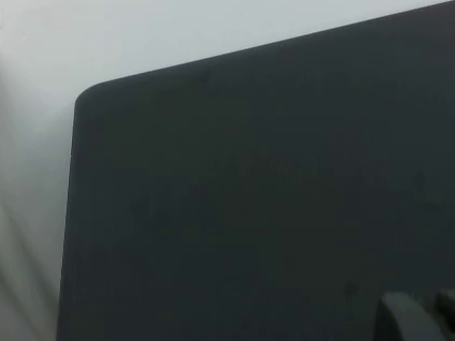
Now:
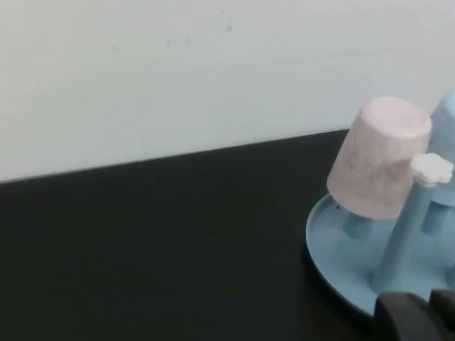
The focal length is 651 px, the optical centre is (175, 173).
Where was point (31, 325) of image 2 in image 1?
[259, 152]
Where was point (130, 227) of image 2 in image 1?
[352, 69]
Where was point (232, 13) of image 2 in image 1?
out of view
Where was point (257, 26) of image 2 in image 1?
out of view
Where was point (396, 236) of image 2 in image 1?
out of view
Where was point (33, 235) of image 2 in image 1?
[255, 84]
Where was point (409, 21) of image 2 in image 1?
out of view
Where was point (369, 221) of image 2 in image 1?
out of view
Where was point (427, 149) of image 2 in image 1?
out of view
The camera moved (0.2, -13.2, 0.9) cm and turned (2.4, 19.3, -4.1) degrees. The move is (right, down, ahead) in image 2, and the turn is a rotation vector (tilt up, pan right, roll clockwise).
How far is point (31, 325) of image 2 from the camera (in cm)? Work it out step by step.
Match in image 1: (259, 152)
Lens distortion: small
With the camera's turn undone = (259, 152) rotated by (-2.4, -19.3, 4.1) degrees = (38, 178)
Shift in y = 178 − 325 = -147 px
Pixels from centre = 178 − 173 = 5 px
Depth = (focal length × move down − pixels from centre × move ahead) / shift = (651 × (-13.2) − 5 × 0.9) / (-147) = (-8593.2 − 4.5) / (-147) = -8597.7 / (-147) = 58.5 cm
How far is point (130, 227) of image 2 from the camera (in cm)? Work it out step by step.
Match in image 1: (352, 69)
Lens distortion: small
With the camera's turn undone = (352, 69) rotated by (-2.4, -19.3, 4.1) degrees = (134, 105)
Shift in y = 105 − 227 = -122 px
Pixels from centre = 105 − 173 = -68 px
Depth = (focal length × move down − pixels from centre × move ahead) / shift = (651 × (-13.2) − (-68) × 0.9) / (-122) = (-8593.2 − (-61.2)) / (-122) = -8532 / (-122) = 69.9 cm
